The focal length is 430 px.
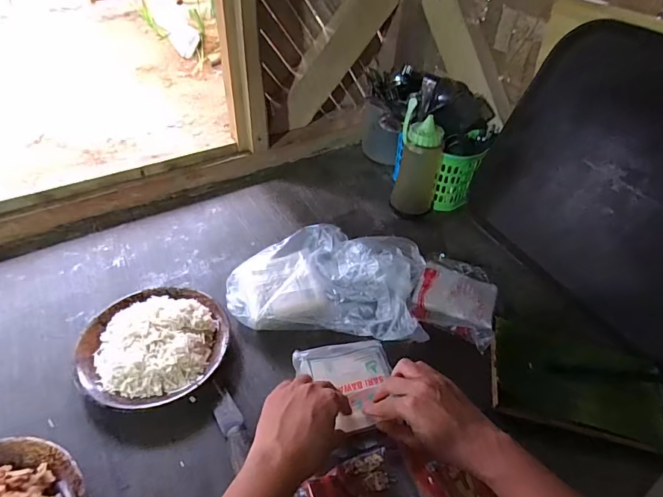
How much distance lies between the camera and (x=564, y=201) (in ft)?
2.31

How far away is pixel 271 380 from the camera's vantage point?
565 mm

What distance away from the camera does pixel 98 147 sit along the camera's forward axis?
249.4 centimetres

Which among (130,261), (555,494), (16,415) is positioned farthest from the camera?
(130,261)

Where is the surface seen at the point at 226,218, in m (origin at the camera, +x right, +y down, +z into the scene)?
(-0.194, -0.056, 0.791)

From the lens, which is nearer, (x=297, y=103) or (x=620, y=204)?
(x=620, y=204)

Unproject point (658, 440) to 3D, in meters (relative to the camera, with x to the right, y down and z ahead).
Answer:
(0.395, 0.232, 0.516)

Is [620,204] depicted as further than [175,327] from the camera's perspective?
Yes

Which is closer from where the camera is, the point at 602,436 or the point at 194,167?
the point at 602,436

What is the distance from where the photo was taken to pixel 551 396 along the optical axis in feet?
1.85

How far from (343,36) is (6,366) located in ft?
2.67

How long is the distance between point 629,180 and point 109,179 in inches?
32.62

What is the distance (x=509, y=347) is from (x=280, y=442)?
0.35 m

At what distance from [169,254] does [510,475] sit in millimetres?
574

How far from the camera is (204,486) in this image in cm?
47.4

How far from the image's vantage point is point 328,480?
0.46 meters

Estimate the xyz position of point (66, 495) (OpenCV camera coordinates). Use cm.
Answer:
(-26.8, 24.9, 43.4)

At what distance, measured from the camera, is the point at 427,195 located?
2.618ft

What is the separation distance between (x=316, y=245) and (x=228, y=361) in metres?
0.21

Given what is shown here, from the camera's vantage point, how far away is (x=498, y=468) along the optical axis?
41.0 centimetres

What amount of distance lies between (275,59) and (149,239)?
0.45 metres

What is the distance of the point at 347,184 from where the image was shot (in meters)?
0.89

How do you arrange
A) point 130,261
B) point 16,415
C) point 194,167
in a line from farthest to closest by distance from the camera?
point 194,167
point 130,261
point 16,415
